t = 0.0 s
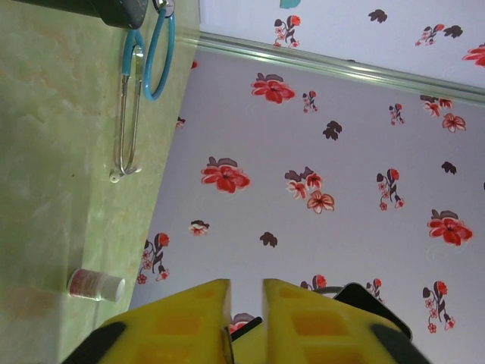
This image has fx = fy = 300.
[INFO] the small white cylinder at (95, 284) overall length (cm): 5.5
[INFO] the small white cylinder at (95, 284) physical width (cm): 2.8
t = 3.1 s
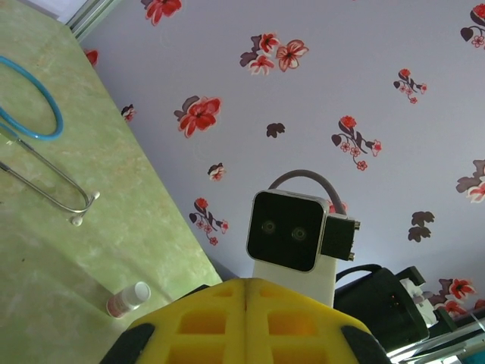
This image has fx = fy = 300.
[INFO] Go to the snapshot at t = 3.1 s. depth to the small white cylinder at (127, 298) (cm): 35.5
